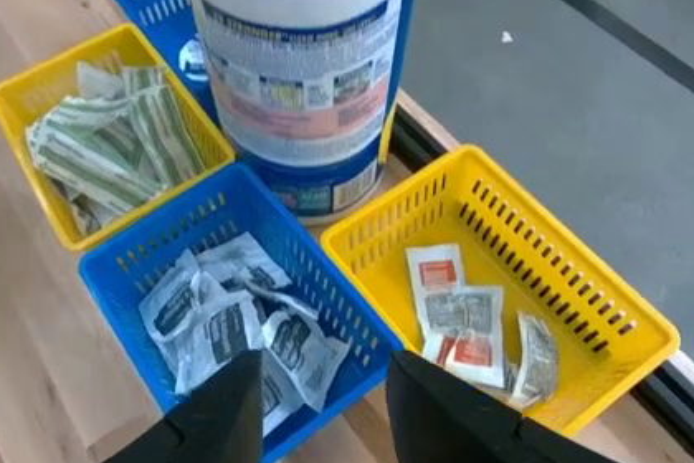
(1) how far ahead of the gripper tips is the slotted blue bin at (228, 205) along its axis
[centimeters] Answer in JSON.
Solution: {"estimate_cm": 23.1}
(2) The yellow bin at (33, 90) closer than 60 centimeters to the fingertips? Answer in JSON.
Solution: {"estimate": true}
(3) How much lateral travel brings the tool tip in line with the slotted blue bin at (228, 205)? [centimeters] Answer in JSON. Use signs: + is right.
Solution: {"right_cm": -4.3}
